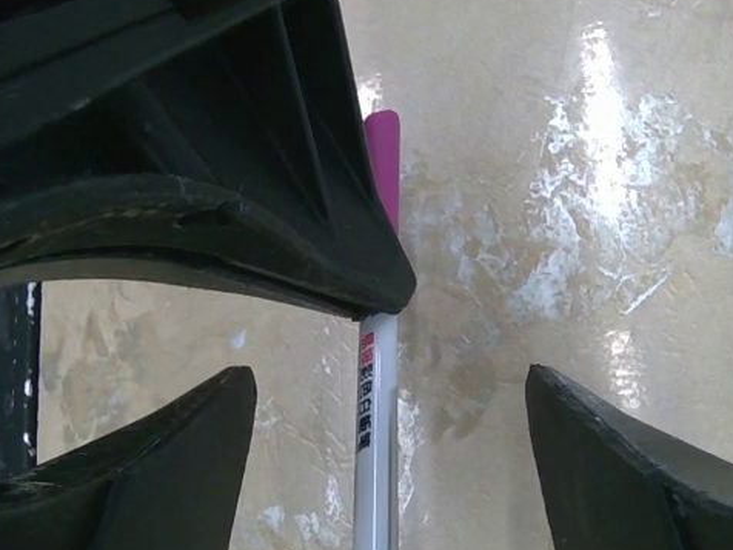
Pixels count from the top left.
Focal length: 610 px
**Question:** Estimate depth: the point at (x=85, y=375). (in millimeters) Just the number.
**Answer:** 291

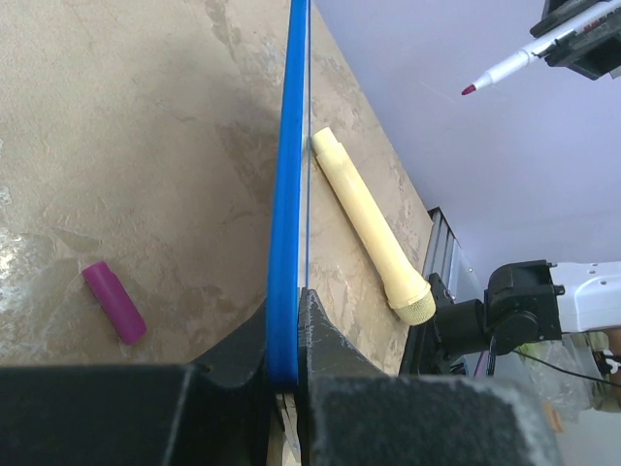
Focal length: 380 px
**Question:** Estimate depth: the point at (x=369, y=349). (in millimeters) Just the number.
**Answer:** 362

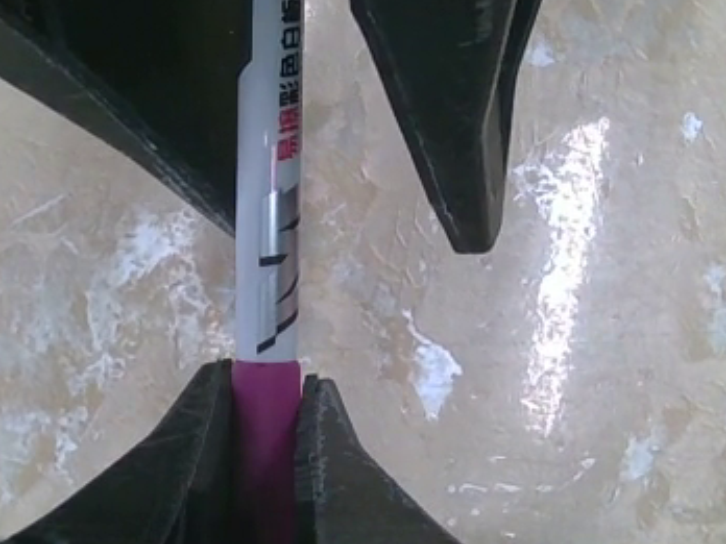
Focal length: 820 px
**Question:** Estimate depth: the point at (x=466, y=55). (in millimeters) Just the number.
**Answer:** 91

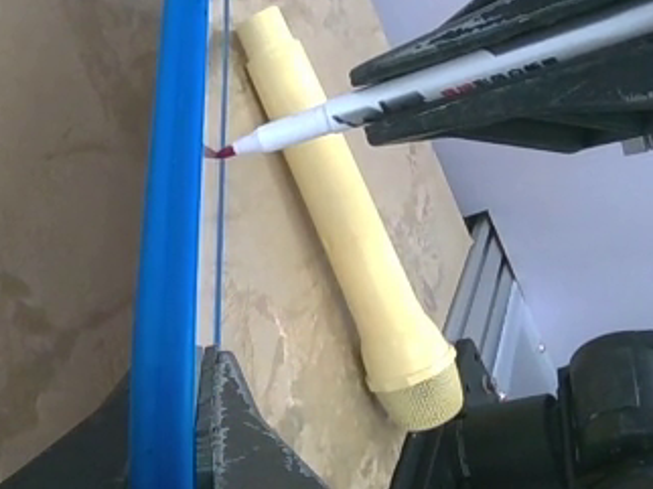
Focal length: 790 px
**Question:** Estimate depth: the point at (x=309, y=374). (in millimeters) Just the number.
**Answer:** 383

